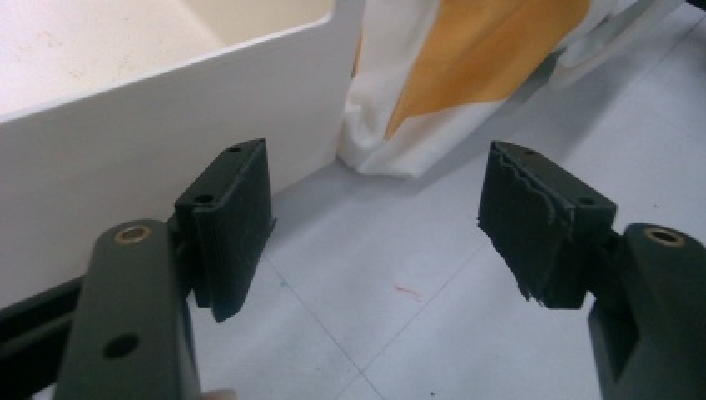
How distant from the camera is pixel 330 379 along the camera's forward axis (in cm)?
14.3

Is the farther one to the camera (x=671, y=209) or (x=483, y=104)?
(x=671, y=209)

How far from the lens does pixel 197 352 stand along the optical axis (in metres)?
0.139

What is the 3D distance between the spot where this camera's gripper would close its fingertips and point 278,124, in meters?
0.059

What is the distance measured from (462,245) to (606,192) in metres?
0.115

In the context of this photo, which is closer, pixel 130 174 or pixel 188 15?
pixel 130 174

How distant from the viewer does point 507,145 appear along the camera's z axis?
104mm

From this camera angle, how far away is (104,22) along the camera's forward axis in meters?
0.234

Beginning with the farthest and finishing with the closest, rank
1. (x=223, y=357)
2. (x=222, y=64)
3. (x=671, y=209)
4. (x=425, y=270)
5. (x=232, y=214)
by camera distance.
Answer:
(x=671, y=209) → (x=425, y=270) → (x=223, y=357) → (x=222, y=64) → (x=232, y=214)

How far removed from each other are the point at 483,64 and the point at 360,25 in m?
0.088

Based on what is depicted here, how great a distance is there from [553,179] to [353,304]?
10.3cm

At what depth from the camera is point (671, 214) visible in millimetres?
227

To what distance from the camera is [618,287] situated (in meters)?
0.069

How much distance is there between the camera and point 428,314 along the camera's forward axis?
6.49 inches

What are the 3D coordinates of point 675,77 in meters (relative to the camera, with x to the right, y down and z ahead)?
(0.288, -0.110, 0.321)

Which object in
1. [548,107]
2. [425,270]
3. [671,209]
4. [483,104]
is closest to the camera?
[425,270]

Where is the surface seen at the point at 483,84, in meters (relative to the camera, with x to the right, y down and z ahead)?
(0.072, -0.064, 0.198)

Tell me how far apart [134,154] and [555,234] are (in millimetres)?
119

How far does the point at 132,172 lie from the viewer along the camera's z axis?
11.5cm

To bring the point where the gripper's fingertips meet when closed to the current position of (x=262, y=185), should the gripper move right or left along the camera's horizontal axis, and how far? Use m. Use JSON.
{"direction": "left", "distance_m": 0.031}

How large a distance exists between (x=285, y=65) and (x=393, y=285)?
4.18 inches

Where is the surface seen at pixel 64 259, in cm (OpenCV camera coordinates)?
(-9.7, 2.0, 12.1)

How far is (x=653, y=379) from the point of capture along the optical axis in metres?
0.055

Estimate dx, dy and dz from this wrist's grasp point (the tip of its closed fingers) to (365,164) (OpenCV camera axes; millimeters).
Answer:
(2, -15, 91)

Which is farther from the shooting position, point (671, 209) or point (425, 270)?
point (671, 209)

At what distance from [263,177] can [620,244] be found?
0.087 metres

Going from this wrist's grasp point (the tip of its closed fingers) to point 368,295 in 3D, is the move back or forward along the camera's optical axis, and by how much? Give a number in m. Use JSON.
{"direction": "forward", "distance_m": 0.057}
